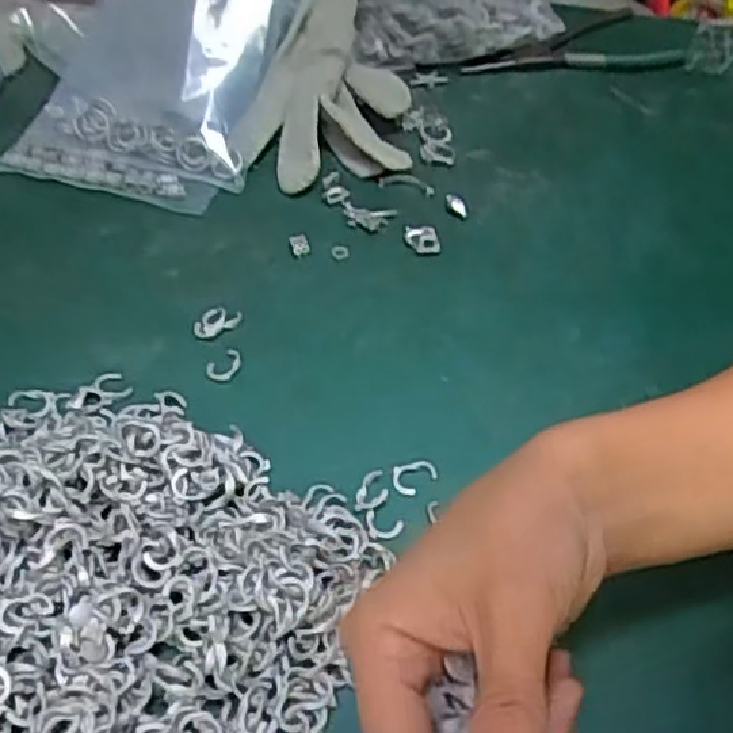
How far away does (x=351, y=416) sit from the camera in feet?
1.486

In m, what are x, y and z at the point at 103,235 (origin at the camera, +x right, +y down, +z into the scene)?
(-0.162, -0.081, 0.558)

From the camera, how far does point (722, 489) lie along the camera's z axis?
30.8cm

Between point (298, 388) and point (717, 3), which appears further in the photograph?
point (717, 3)

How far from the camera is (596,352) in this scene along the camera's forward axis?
1.574ft

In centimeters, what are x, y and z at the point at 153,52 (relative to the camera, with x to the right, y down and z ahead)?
(-15.5, -23.0, 66.1)

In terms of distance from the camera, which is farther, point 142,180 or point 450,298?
point 142,180

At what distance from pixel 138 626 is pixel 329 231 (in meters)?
0.272

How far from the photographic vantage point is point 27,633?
1.206ft

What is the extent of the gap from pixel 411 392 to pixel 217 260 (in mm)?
155

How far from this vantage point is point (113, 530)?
1.281 feet

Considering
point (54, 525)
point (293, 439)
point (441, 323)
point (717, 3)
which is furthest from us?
point (717, 3)

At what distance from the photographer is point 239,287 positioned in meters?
0.516

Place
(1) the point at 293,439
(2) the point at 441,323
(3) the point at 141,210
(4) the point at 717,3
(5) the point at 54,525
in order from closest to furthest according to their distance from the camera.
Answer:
(5) the point at 54,525 < (1) the point at 293,439 < (2) the point at 441,323 < (3) the point at 141,210 < (4) the point at 717,3

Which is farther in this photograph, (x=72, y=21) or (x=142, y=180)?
(x=72, y=21)

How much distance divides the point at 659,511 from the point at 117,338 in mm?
314

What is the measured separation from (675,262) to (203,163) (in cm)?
30.7

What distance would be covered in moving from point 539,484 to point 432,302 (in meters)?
0.261

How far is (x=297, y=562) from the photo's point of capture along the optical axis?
1.218 ft

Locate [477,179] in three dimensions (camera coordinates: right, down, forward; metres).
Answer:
(0.074, -0.125, 0.591)

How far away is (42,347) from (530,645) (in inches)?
13.73

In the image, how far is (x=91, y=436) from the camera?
0.408 meters

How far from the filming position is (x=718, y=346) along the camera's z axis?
0.481 m
